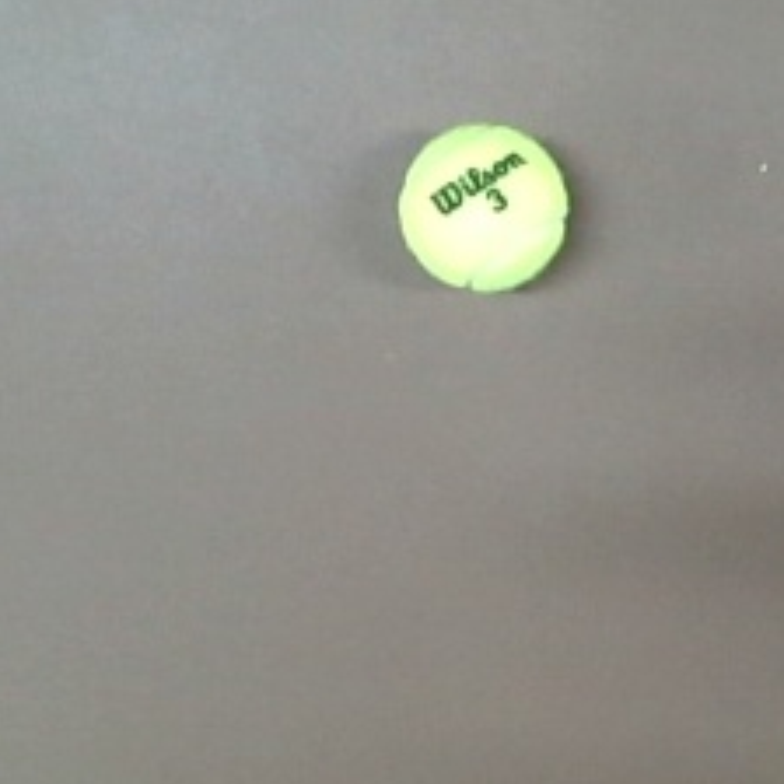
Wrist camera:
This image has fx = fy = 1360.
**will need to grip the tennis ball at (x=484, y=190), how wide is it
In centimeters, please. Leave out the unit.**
6.7

